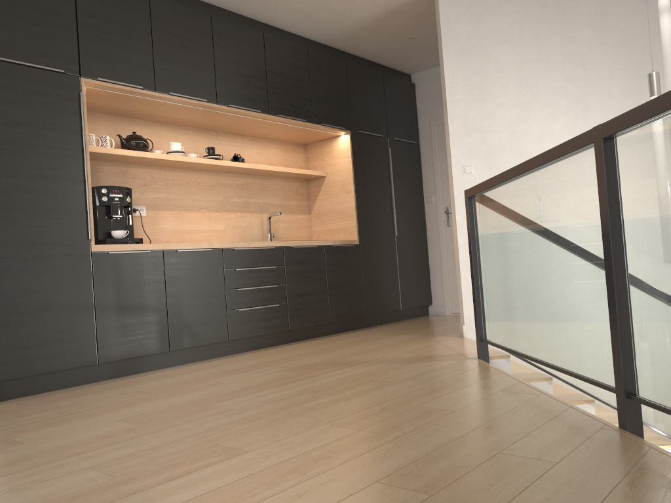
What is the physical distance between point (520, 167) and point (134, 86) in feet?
8.58

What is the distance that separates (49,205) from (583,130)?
3.82 meters

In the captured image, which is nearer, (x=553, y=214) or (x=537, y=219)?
(x=553, y=214)

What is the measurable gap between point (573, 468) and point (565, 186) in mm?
1085

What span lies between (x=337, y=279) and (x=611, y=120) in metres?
3.60

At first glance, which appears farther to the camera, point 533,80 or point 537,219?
point 533,80

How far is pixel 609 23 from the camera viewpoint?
4.54 metres

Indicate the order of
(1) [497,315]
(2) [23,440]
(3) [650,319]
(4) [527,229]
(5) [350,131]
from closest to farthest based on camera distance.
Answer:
(3) [650,319], (2) [23,440], (4) [527,229], (1) [497,315], (5) [350,131]

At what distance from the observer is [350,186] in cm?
557

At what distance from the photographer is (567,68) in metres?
4.51

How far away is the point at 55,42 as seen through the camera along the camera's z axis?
11.5 ft

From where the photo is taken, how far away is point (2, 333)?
317cm

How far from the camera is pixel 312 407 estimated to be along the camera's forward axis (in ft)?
8.28

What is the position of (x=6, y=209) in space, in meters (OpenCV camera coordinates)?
(-1.83, -0.23, 3.23)

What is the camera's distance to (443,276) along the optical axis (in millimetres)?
6324

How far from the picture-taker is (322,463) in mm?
1783

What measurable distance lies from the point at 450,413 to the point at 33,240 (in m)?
2.53

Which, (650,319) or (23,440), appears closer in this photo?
(650,319)

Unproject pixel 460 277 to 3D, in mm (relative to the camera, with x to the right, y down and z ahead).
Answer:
(948, 197, 4415)

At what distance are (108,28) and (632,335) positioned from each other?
3.54 meters

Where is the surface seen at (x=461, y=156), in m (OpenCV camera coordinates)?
(0.96, -0.73, 4.43)

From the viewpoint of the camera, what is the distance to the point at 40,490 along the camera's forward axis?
172 centimetres

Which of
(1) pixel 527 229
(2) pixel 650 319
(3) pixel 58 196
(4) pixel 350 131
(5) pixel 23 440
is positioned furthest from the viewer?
(4) pixel 350 131
